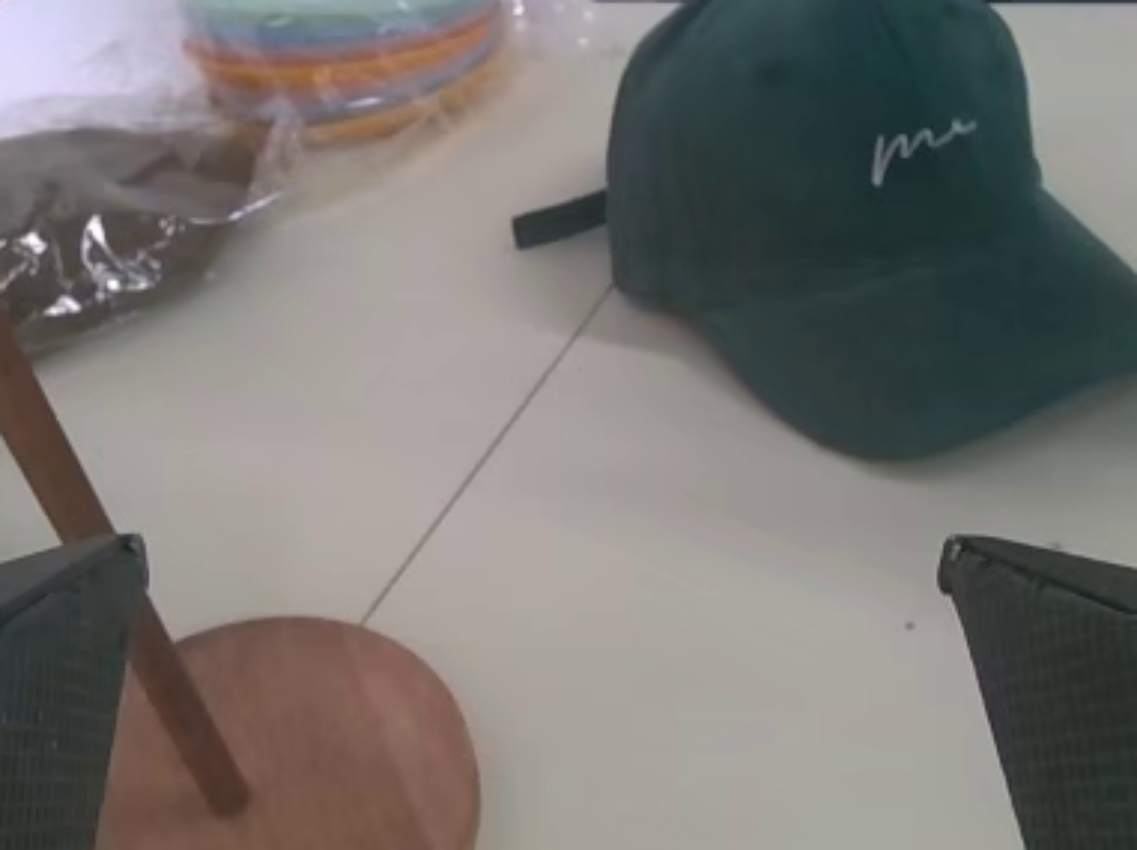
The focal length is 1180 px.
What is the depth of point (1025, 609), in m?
0.088
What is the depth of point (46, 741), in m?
0.078
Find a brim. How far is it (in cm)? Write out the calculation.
Position in the image: (920, 362)
Endpoints: (765, 399), (1136, 275)
Size in pixels = sqrt((1136 - 765)**2 + (399 - 275)**2) = 391 px
Physical size ~ 13.7 cm
Distance = focal length * physical size / size in pixels = 1180 * 13.7 / 391 = 41.3 cm
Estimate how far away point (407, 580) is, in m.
0.397
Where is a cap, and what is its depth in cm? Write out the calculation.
Position in the image: (828, 198)
Endpoints: (640, 47), (1126, 373)
Size in pixels = sqrt((1126 - 640)**2 + (373 - 47)**2) = 585 px
Physical size ~ 22.3 cm
Distance = focal length * physical size / size in pixels = 1180 * 22.3 / 585 = 45.0 cm
